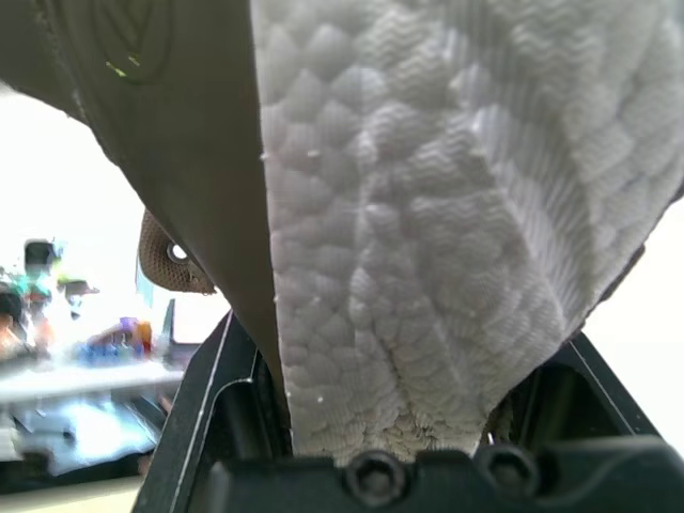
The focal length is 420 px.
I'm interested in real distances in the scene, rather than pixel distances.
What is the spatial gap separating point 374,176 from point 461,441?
0.05m

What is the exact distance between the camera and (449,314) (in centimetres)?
6.2

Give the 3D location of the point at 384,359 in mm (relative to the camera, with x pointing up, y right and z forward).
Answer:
(-15, 5, 61)

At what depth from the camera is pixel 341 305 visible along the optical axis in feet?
0.20

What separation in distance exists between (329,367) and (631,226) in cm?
5.1

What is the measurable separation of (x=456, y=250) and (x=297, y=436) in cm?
4.0

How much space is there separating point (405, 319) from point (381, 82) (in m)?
0.03

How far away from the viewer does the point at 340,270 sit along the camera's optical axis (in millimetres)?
62

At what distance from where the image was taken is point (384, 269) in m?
0.06

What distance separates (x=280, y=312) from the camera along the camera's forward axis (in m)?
0.06

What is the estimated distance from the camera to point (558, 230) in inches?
2.46

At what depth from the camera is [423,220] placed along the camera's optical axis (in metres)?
0.06

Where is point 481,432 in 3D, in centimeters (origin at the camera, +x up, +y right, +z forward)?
(-3.0, 2.3, 7.2)

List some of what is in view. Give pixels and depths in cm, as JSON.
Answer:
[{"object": "ridged pale sole", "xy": [428, 213], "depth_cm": 5.9}]

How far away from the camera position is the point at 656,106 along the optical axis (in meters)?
0.05
